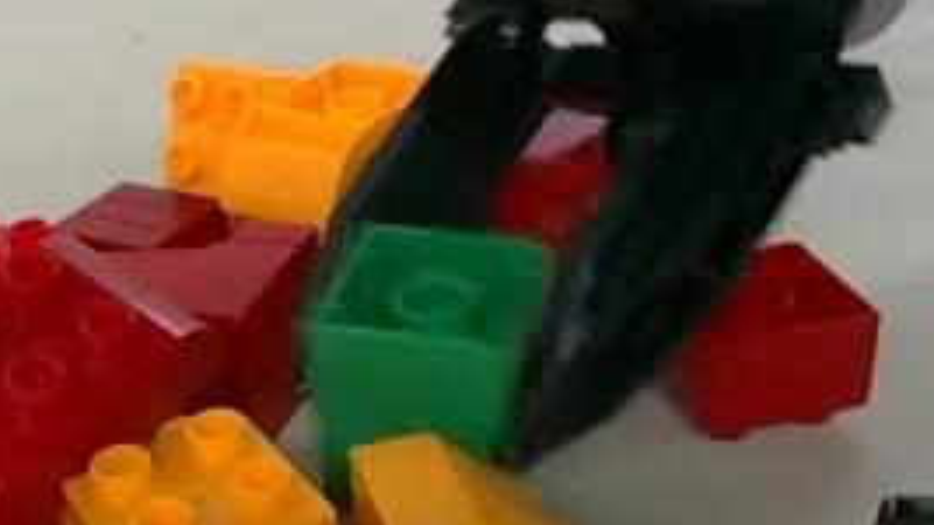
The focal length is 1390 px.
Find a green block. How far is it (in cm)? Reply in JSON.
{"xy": [435, 330], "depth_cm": 20.4}
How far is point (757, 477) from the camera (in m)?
0.233
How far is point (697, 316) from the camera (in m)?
0.206
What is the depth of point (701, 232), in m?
0.200
